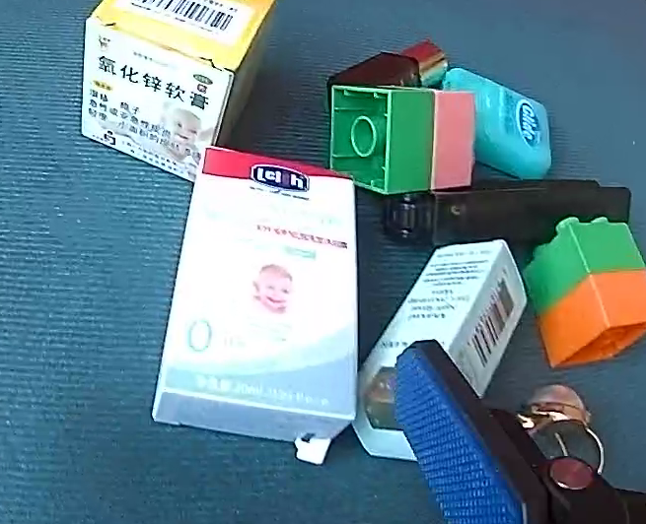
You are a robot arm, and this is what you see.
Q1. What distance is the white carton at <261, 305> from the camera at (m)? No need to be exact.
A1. It's about 0.15 m away.

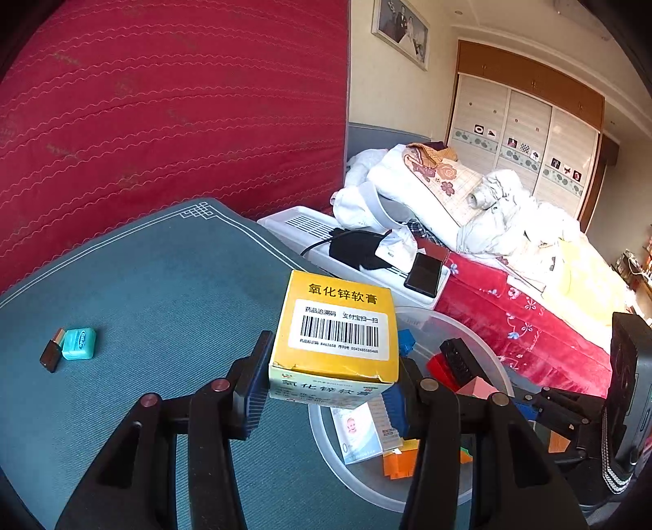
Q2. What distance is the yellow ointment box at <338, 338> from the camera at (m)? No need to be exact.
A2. It's about 0.08 m away.

